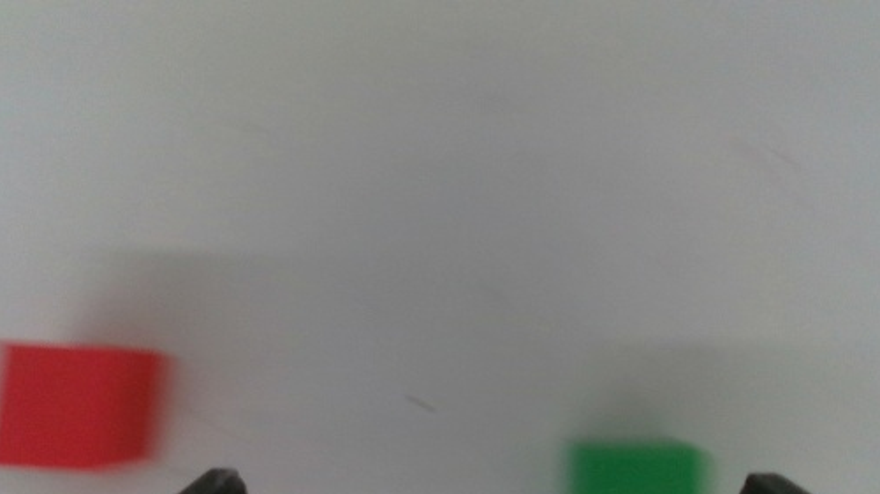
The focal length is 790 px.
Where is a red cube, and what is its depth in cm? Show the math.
Position in the image: (78, 406)
Edges: (72, 466), (79, 346)
Span in the image = sqrt((79 - 72)**2 + (466 - 346)**2) = 120 px
Physical span ~ 4.3 cm
Distance from the camera = focal length * physical span / span in the image = 790 * 4.3 / 120 = 28.3 cm
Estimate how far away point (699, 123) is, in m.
0.369
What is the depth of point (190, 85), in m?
0.372
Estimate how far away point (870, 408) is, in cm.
35.5
